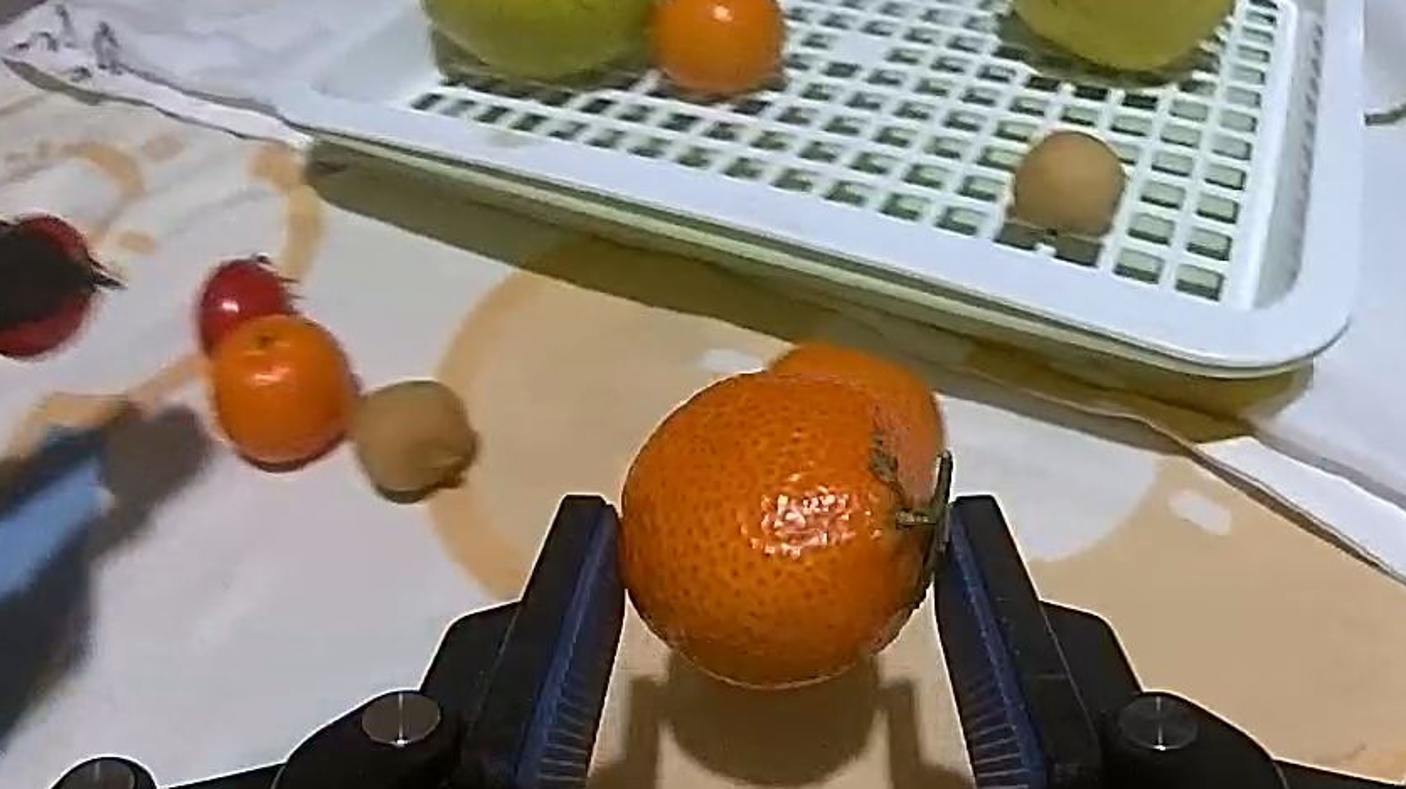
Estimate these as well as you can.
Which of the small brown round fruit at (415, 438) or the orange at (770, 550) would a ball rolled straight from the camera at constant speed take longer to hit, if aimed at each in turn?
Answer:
The small brown round fruit
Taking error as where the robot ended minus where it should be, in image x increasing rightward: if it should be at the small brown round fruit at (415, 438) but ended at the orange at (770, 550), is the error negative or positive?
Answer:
Positive
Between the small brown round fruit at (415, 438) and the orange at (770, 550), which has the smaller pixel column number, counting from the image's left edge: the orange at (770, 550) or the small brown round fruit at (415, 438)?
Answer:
The small brown round fruit
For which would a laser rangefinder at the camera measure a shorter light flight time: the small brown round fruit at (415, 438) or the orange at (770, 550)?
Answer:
The orange
